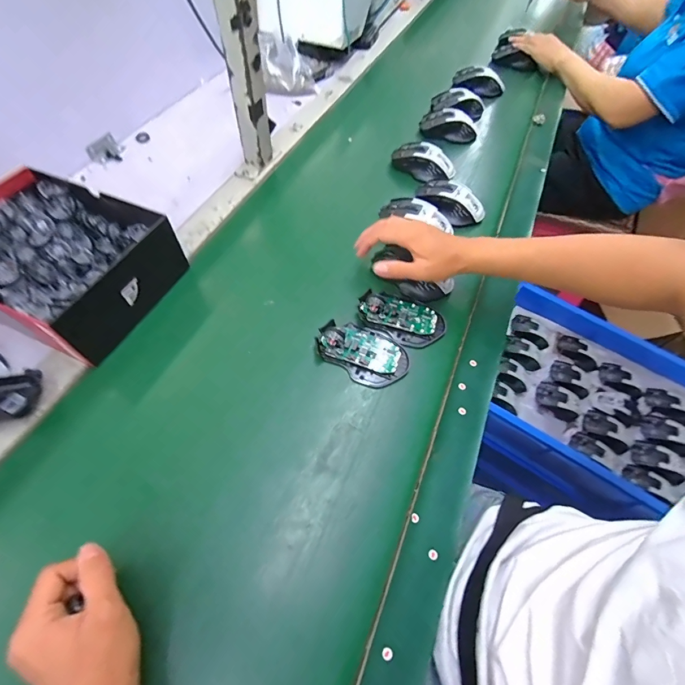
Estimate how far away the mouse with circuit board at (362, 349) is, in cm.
45.4
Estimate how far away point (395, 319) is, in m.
0.477
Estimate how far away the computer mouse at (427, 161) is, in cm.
66.5
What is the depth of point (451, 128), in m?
0.720
